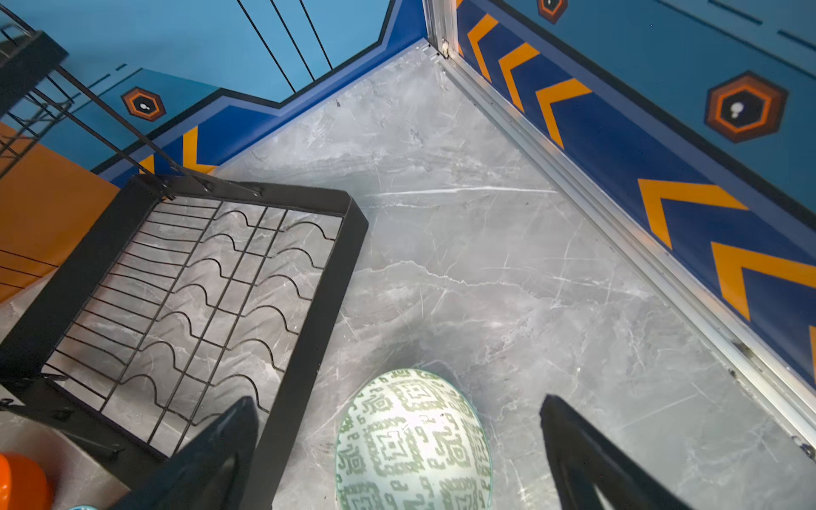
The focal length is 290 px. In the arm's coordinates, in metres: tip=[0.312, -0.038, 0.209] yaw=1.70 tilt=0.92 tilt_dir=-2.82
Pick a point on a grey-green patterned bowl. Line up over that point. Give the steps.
Grey-green patterned bowl: pixel (403, 459)
Spot straight below the gripper: (453, 399)
Offset right in the picture ≈ -0.038 m
Offset up in the picture ≈ -0.039 m
Picture right, in the arm's axes = (cos(yaw), sin(yaw)) = (cos(1.70), sin(1.70)) = (-0.129, 0.992)
Picture up, in the arm's axes = (-sin(yaw), cos(yaw)) = (-0.992, -0.129)
Move = offset right · picture right + offset up · picture up = -0.038 · (-0.129, 0.992) + (-0.039) · (-0.992, -0.129) = (0.044, -0.033) m
New position = tip + move = (0.312, -0.038) + (0.044, -0.033) = (0.356, -0.071) m
Distance to move = √(0.044² + (-0.033)²) = 0.055 m
Lined up to begin with (within 0.02 m)? 0.055 ≥ 0.02, so no
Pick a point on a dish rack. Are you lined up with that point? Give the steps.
Dish rack: pixel (182, 315)
Spot straight below the gripper: (453, 399)
Offset right in the picture ≈ -0.347 m
Offset up in the picture ≈ 0.089 m
Picture right, in the arm's axes = (cos(yaw), sin(yaw)) = (cos(1.70), sin(1.70)) = (-0.129, 0.992)
Picture up, in the arm's axes = (-sin(yaw), cos(yaw)) = (-0.992, -0.129)
Move = offset right · picture right + offset up · picture up = -0.347 · (-0.129, 0.992) + 0.089 · (-0.992, -0.129) = (-0.044, -0.356) m
New position = tip + move = (0.312, -0.038) + (-0.044, -0.356) = (0.268, -0.394) m
Distance to move = √((-0.044)² + (-0.356)²) = 0.359 m
Lined up (within 0.02 m)? 0.359 ≥ 0.02, so no
